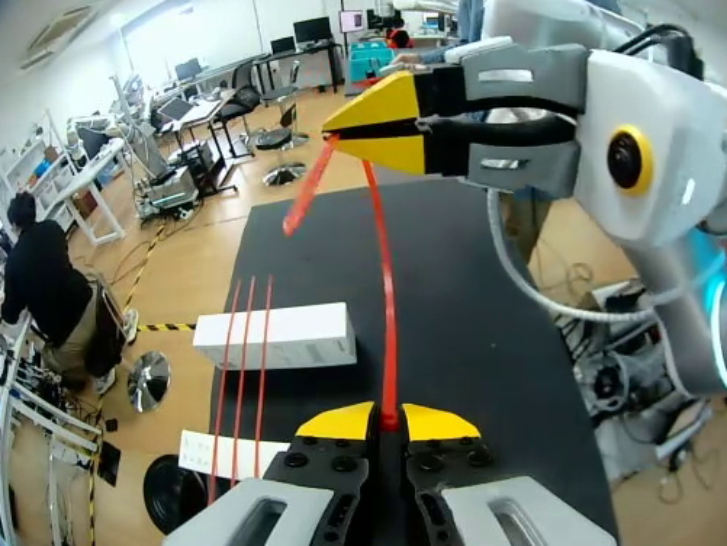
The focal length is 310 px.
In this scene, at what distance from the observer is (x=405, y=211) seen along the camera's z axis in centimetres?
79.3

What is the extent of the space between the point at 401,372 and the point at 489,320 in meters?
0.201

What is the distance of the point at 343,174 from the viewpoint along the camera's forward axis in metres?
2.434

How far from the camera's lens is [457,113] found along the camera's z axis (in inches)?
4.61

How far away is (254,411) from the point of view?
0.489m

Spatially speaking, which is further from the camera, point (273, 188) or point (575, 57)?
point (273, 188)

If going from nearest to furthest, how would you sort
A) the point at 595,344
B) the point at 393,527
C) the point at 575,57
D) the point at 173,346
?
1. the point at 575,57
2. the point at 393,527
3. the point at 595,344
4. the point at 173,346

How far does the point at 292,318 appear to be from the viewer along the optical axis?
0.482m

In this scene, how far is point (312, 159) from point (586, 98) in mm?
2804

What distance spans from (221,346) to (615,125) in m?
0.543

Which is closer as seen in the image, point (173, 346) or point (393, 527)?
point (393, 527)

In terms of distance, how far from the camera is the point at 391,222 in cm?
76.7

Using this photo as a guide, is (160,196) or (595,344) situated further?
(160,196)

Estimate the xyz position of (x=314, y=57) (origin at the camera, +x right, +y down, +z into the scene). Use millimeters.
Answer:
(-812, -3180, 3707)

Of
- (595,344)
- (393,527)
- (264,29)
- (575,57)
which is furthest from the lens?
(264,29)

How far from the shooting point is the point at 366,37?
11.347 feet

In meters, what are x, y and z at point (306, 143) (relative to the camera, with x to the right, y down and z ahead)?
(-0.595, -1.312, 2.896)

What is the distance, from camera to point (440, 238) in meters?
0.712

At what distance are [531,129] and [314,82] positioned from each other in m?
4.940

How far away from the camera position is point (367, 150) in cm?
13.4

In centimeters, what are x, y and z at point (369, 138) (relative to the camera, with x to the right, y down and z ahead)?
(0.2, -6.1, 13.0)

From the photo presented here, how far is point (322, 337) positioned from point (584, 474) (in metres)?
0.500

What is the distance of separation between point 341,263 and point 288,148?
260.5 cm
